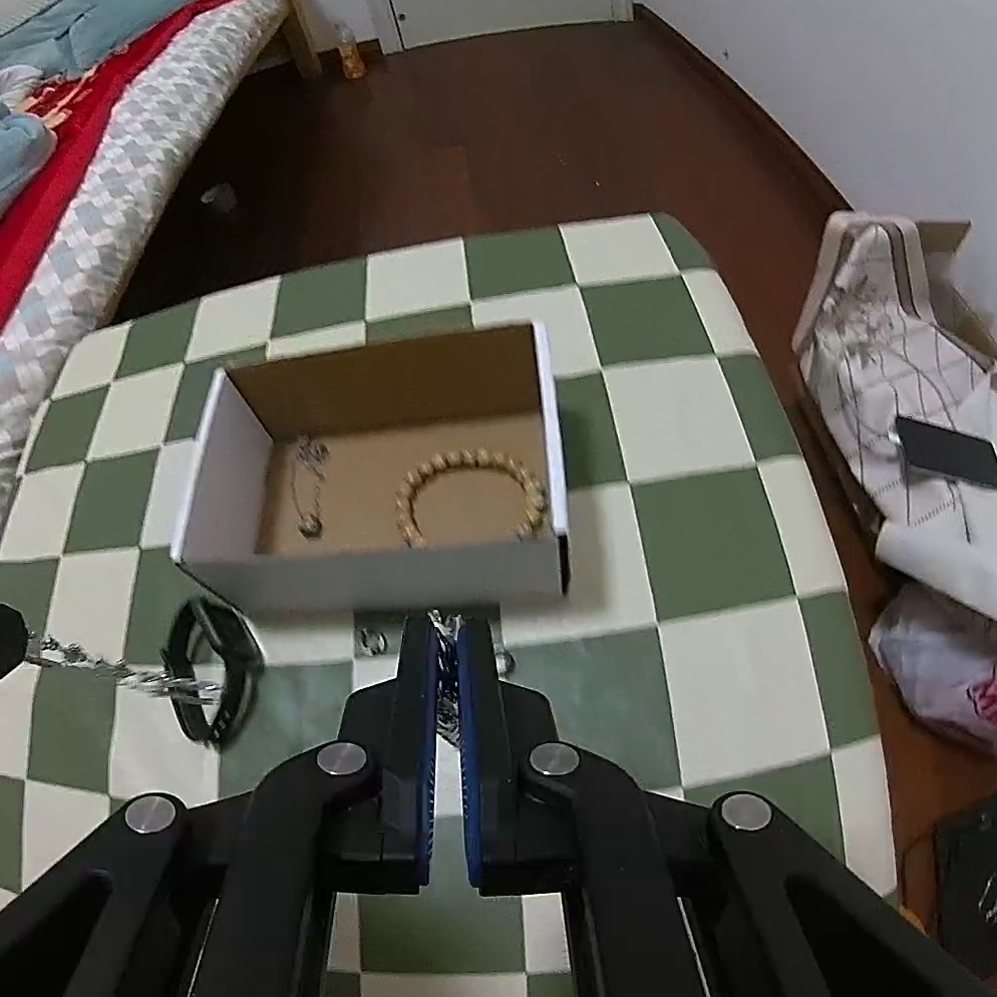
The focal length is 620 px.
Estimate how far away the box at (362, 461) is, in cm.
33.0
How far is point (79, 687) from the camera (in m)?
0.325
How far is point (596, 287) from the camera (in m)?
0.412
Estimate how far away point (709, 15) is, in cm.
124.7
